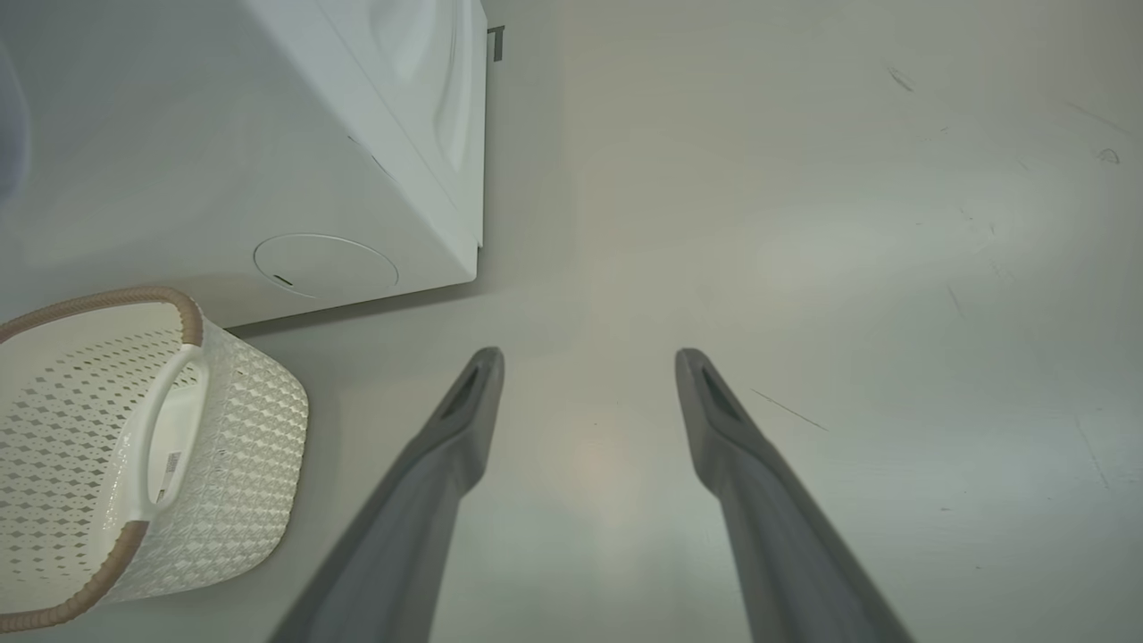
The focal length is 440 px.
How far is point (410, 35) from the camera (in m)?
0.359
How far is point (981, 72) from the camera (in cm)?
43.4
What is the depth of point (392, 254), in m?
0.376
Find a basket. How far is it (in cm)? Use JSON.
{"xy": [153, 413], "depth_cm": 25.8}
